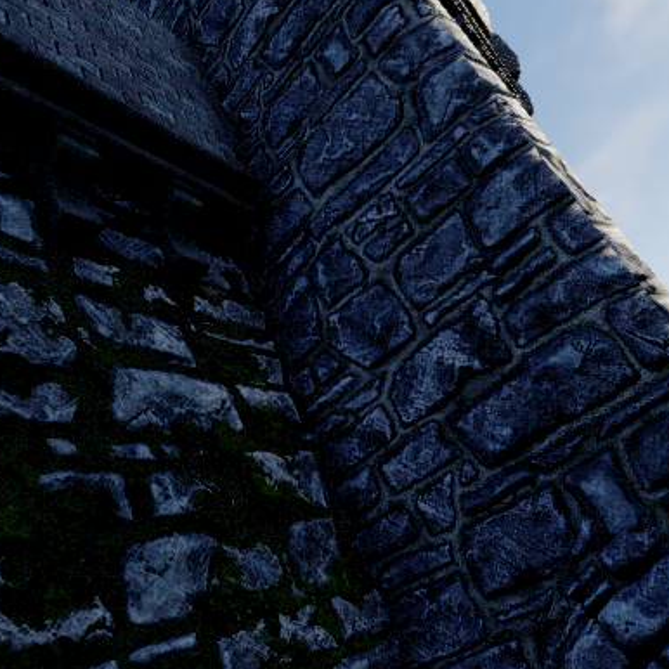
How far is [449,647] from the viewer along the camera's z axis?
3850 millimetres

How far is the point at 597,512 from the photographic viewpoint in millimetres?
3437

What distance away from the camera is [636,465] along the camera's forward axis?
11.0ft

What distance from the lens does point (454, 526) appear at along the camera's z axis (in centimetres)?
404

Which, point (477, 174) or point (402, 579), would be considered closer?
point (402, 579)

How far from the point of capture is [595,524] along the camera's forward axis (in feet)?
11.2

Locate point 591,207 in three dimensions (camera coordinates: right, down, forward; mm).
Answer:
(1941, -935, 4198)

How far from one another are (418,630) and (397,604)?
0.25 metres

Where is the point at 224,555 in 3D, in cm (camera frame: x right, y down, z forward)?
(-71, 145, 352)

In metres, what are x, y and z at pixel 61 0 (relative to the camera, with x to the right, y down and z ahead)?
(-2.51, -3.05, 5.68)

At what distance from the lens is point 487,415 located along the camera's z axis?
4073mm

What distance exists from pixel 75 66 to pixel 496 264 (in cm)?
390

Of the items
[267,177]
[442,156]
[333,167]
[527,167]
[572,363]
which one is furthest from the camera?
[267,177]

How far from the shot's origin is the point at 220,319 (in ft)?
17.0

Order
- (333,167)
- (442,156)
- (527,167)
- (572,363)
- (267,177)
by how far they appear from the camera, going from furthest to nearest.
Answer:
(267,177) > (333,167) > (442,156) > (527,167) > (572,363)

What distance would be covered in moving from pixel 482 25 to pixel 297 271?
11.9 metres

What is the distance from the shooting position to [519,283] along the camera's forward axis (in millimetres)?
4150

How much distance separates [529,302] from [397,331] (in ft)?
3.78

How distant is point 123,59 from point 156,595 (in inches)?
201

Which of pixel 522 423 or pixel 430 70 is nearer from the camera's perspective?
pixel 522 423

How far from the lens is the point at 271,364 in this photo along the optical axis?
5.30m

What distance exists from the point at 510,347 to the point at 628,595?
1.82m

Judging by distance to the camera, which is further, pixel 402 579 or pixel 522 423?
pixel 402 579
